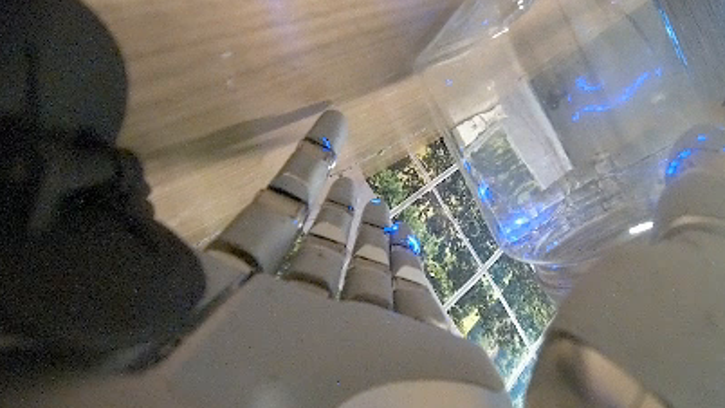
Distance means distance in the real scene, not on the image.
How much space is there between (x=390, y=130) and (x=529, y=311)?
2.074 ft

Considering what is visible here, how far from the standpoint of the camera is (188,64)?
0.100 metres

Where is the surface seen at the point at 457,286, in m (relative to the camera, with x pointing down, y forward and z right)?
(0.150, 0.777, 0.192)

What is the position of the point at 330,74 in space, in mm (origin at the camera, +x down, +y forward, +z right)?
(-44, 154, -10)

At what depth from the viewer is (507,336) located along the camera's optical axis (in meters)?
0.785

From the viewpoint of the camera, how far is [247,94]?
0.133 meters

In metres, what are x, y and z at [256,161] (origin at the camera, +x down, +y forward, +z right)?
(-0.020, 0.218, -0.051)

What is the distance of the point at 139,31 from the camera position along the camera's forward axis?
83 mm

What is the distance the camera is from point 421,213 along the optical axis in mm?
796

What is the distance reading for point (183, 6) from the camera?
8.2cm

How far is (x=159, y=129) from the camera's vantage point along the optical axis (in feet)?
0.409

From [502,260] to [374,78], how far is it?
73.6cm

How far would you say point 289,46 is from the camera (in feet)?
0.384

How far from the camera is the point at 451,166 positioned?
864 millimetres
